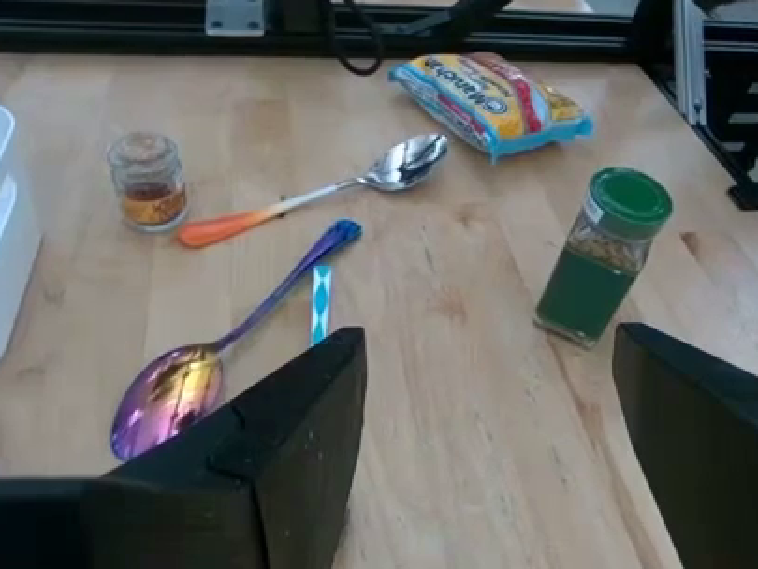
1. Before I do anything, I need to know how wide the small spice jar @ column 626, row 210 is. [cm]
around 4.0 centimetres
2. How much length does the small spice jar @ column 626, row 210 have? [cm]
around 10.9 centimetres
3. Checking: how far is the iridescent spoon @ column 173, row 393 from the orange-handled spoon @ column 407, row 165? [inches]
around 8.8 inches
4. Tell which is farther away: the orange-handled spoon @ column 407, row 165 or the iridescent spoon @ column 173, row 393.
the orange-handled spoon
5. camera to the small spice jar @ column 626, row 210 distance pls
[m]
around 0.308 metres
